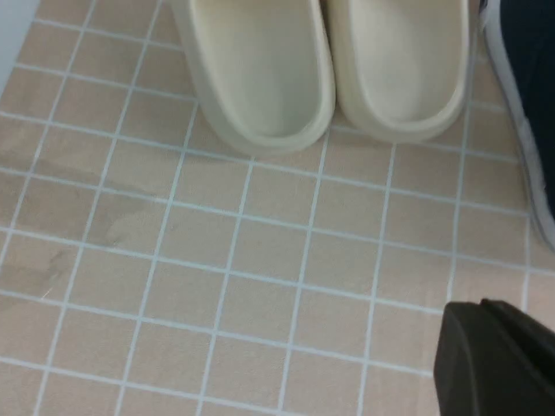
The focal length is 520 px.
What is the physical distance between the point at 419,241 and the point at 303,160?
0.316 ft

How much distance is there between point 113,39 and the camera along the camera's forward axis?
394mm

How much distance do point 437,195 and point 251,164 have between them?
0.130 metres

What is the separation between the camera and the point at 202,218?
0.352 meters

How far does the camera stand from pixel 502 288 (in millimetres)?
341

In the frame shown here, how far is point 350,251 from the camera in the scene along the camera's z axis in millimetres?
347

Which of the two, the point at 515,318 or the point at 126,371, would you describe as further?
the point at 126,371

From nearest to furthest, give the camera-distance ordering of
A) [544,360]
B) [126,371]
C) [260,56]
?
[544,360] → [126,371] → [260,56]

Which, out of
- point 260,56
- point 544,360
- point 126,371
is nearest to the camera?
point 544,360

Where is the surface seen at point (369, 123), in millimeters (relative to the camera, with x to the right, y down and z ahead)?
(62, -57, 353)

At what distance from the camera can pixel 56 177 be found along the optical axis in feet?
1.176

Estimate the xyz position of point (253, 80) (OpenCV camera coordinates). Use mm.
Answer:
(-17, -89, 366)

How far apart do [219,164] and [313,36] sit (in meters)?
0.108

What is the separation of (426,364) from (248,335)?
11.3cm

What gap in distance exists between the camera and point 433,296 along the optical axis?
0.339 meters

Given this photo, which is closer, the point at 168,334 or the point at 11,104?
the point at 168,334

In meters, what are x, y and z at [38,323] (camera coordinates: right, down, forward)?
(-0.151, 0.073, 0.330)

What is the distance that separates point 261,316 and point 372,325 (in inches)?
2.79

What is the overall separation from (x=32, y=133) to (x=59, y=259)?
95 millimetres

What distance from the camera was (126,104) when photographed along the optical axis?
0.376 m

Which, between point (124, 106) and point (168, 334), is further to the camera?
point (124, 106)

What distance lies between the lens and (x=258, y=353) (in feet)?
1.074

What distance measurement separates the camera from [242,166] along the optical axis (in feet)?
1.193
